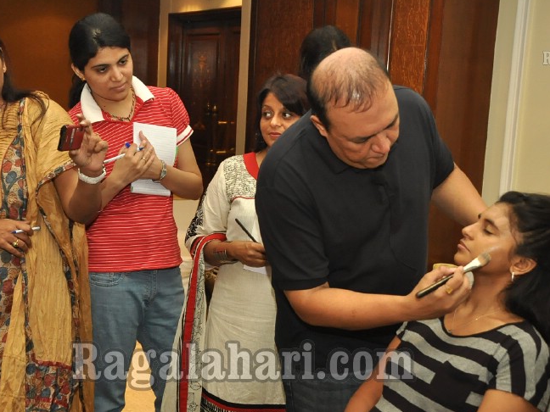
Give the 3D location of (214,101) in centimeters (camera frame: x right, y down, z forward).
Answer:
(-66, -114, 793)

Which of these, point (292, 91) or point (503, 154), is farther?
point (503, 154)

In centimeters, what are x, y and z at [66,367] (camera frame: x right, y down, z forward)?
(-57, 44, 194)

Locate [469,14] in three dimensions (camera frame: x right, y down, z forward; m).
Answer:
(0.84, -0.83, 3.25)

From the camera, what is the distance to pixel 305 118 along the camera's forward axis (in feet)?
5.55

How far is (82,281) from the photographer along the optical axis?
6.57 ft

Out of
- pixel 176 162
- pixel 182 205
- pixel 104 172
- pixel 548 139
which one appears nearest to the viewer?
pixel 104 172

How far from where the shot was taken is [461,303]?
60.9 inches

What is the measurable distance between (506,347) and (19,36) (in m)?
8.02

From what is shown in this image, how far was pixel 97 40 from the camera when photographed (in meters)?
2.07

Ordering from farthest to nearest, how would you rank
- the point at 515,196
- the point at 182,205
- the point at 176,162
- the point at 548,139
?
the point at 182,205
the point at 548,139
the point at 176,162
the point at 515,196

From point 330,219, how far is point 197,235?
0.78 metres

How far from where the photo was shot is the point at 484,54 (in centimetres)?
334

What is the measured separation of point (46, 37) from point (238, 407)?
7374 mm

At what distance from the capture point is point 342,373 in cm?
169

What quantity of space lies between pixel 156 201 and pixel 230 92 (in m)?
5.66

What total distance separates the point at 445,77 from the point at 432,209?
1.92ft

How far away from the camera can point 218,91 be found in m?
7.88

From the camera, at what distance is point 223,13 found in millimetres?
7521

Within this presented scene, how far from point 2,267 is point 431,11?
7.10ft

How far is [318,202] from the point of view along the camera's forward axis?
1.58 meters

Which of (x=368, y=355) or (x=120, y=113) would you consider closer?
(x=368, y=355)

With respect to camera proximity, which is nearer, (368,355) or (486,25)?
(368,355)
